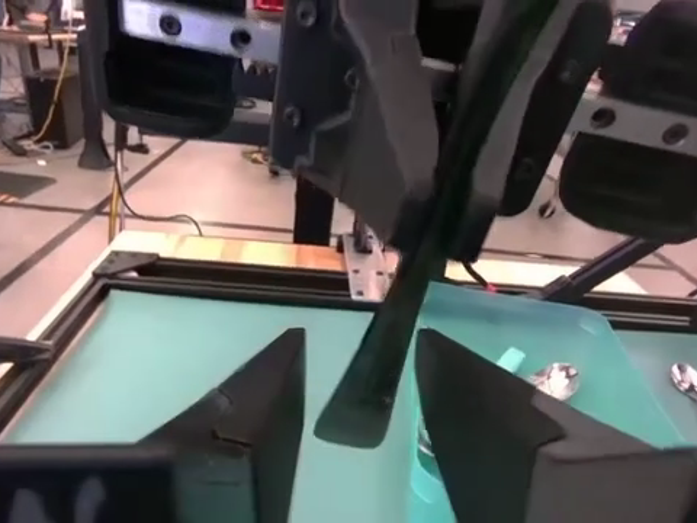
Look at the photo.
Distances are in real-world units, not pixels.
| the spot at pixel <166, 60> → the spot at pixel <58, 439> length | 32.3 cm. |
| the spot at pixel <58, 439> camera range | 33.4 cm. |
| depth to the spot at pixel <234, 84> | 13.5 cm. |
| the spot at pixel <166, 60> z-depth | 13.2 cm. |
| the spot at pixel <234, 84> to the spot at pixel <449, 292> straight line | 41.8 cm. |
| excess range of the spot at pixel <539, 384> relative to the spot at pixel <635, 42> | 31.3 cm. |
